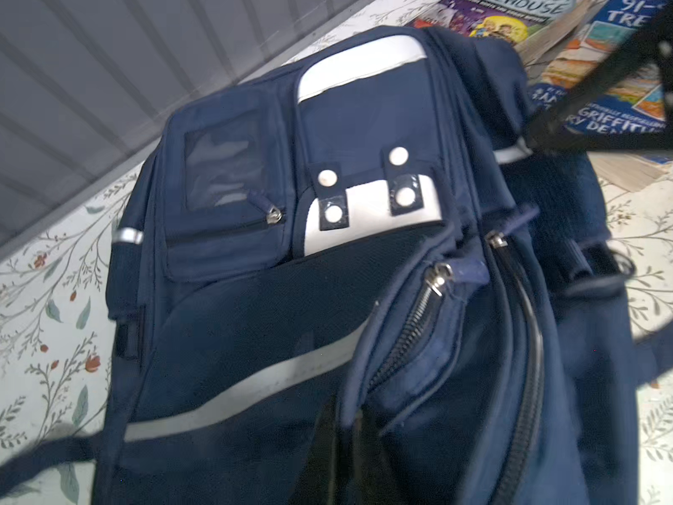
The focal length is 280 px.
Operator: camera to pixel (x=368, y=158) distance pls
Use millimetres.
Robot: Roughly 226mm from the viewpoint.
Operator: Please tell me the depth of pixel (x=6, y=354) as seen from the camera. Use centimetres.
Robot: The camera is 29.8cm from pixel (x=6, y=354).
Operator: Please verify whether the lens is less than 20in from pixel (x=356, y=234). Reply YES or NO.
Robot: YES.
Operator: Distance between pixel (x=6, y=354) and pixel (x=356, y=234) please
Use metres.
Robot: About 0.381m.
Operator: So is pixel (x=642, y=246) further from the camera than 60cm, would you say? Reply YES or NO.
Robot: NO.
